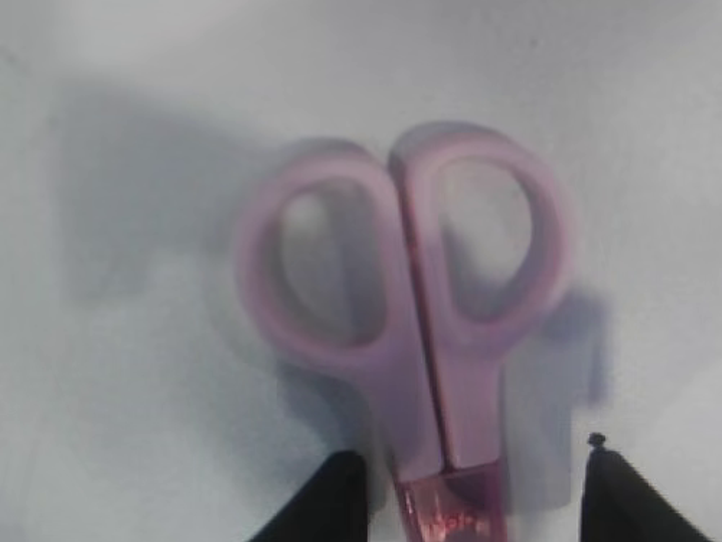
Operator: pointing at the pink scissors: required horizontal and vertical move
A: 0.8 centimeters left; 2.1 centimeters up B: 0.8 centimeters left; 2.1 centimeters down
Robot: A: 0.8 centimeters left; 2.1 centimeters up
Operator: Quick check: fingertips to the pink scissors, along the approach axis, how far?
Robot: 0.6 centimeters
